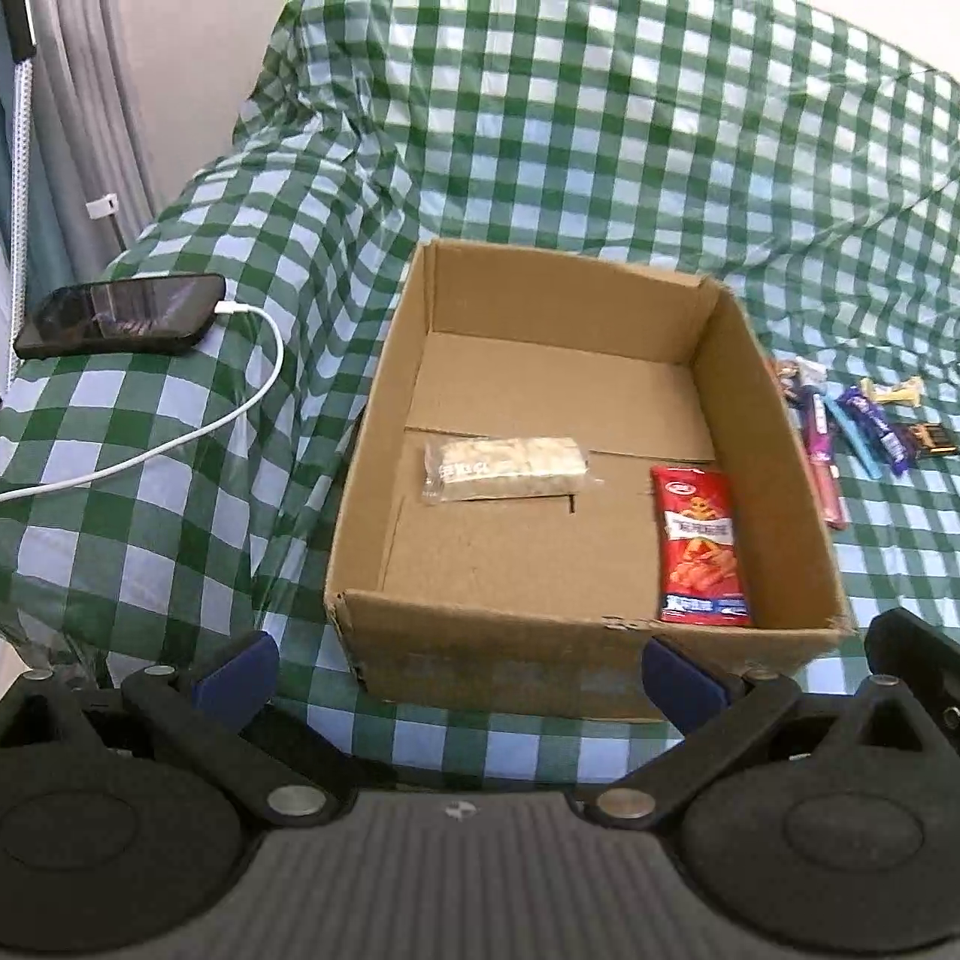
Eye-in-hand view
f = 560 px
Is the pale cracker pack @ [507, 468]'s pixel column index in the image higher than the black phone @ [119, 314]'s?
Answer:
Yes
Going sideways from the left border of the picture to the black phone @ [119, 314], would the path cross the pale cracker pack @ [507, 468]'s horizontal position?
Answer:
No
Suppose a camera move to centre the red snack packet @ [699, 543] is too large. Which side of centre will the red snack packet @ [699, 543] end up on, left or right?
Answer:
Left
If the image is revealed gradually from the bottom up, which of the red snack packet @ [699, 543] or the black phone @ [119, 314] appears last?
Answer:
The black phone
